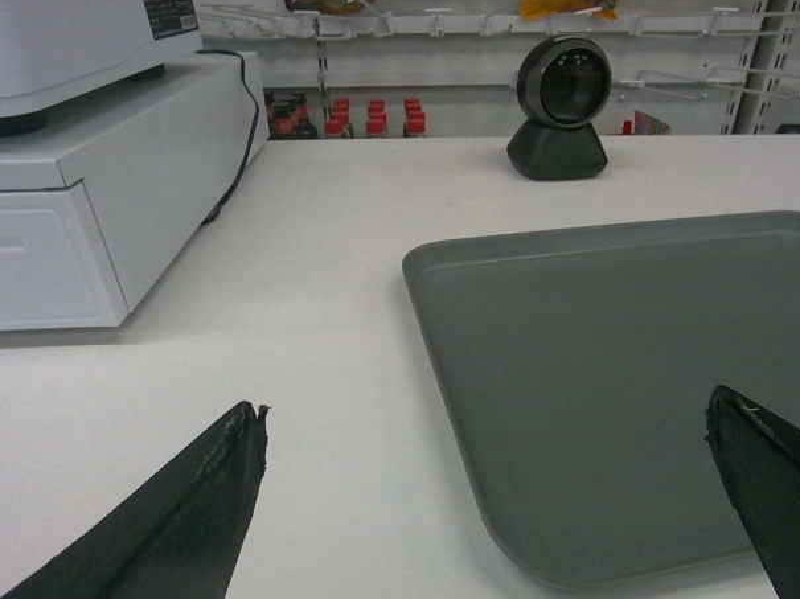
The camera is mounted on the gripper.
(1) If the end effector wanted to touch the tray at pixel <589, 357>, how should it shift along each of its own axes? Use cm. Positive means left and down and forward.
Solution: (-8.0, 11.2, 16.1)
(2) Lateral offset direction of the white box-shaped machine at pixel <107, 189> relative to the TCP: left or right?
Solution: left
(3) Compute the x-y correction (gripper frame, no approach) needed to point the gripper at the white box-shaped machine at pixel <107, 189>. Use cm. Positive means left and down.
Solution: (18.5, 3.0)
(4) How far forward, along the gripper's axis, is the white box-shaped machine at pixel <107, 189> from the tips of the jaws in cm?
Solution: 20.7
